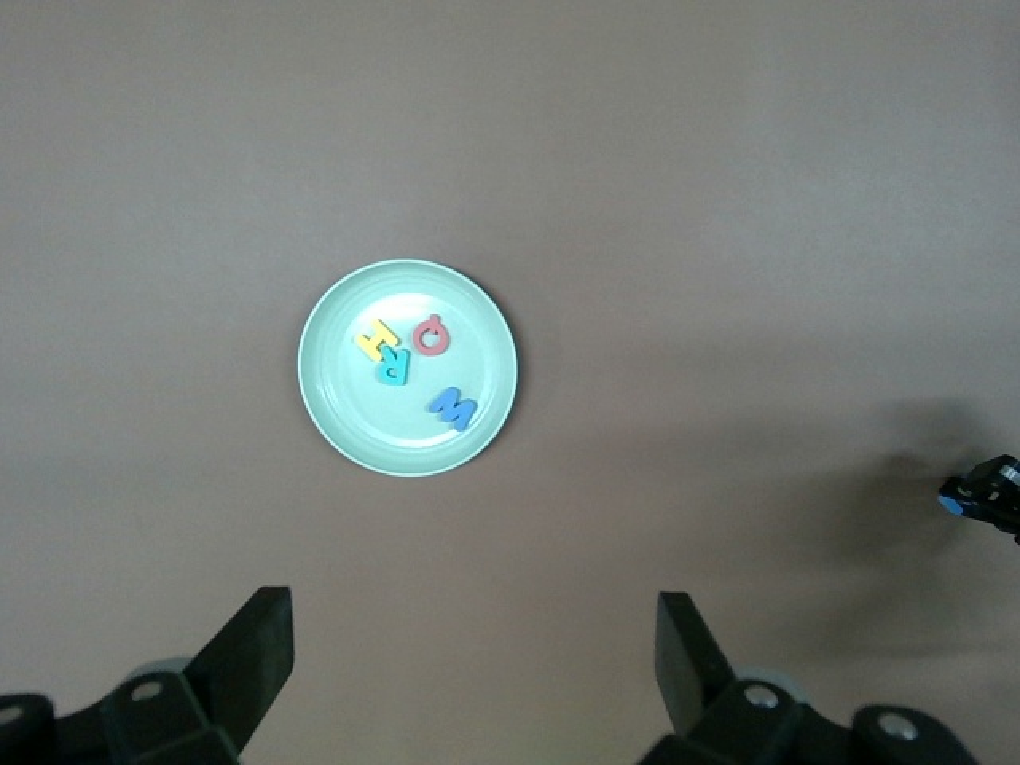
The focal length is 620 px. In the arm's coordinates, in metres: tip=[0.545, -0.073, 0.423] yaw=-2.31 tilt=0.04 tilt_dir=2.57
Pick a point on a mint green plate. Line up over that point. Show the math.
Mint green plate: at (411, 429)
Spot straight below the gripper: (501, 399)
Error right in the image ≈ -0.086 m
Error up in the image ≈ -0.029 m
Image right, in the arm's axes = (cos(yaw), sin(yaw)) = (cos(-2.31), sin(-2.31)) = (-0.674, -0.739)
Image up, in the arm's axes = (-sin(yaw), cos(yaw)) = (0.739, -0.674)
Move = error right × image right + error up × image up = -0.086 × (-0.674, -0.739) + (-0.029) × (0.739, -0.674) = (0.037, 0.083) m
Target = tip + move = (0.545, -0.073) + (0.037, 0.083) = (0.582, 0.010) m
Length of the move = √(0.037² + 0.083²) = 0.091 m
Lined up to begin with (within 0.02 m)? 0.091 ≥ 0.02, so no
